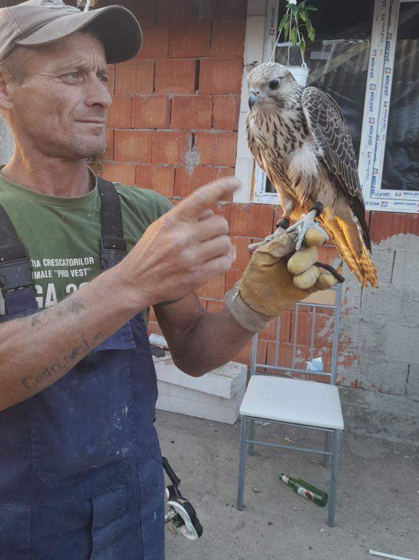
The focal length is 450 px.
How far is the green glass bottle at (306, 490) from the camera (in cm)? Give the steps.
Edge pixels: (279, 476), (327, 501)
True size ≈ 39.1 cm
Size in the image = √((327 - 279)² + (501 - 476)²) = 54 px
Depth = focal length × true size / size in the image = 450 × 39.1 / 54 = 325.8 cm
